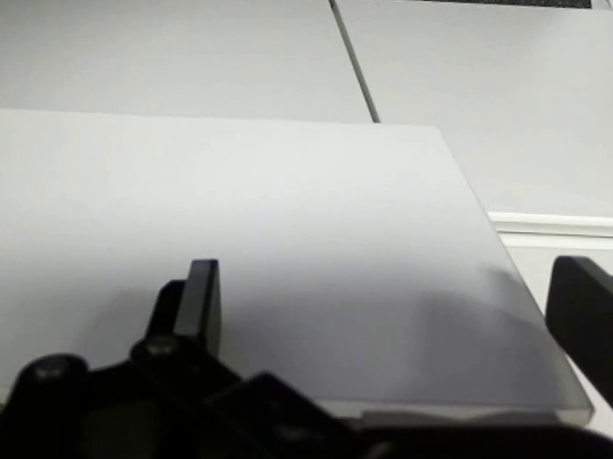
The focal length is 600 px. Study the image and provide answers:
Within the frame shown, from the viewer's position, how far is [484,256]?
0.697 feet

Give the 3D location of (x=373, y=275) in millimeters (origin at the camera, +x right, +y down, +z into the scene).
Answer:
(21, 15, 199)

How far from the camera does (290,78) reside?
1.631ft

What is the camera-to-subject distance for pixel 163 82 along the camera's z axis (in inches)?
18.70

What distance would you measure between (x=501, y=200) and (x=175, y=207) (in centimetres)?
20.6

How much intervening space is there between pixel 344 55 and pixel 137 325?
0.44m

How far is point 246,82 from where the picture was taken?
48.6cm

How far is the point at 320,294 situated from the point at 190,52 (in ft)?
1.34

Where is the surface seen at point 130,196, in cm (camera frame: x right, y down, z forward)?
(-6.6, -1.3, 22.1)

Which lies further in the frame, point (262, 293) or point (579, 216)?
point (579, 216)

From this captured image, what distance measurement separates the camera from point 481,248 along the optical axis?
21.6 centimetres

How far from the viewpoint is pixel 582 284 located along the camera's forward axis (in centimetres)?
15.6

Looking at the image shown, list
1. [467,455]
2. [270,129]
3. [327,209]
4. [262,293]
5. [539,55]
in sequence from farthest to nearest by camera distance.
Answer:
[539,55] → [270,129] → [327,209] → [262,293] → [467,455]

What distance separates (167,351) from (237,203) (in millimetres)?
115

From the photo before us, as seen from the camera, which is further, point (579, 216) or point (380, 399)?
point (579, 216)

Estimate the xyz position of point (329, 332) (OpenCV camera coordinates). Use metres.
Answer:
(0.006, 0.030, 0.176)

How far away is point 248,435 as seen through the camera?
0.09 metres

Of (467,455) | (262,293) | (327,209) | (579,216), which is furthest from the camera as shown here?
(579,216)

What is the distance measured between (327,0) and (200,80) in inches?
12.96

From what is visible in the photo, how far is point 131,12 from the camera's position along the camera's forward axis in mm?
645

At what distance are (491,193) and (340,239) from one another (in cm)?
17.2

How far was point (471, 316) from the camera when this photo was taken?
0.19 m

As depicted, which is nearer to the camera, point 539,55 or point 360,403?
point 360,403
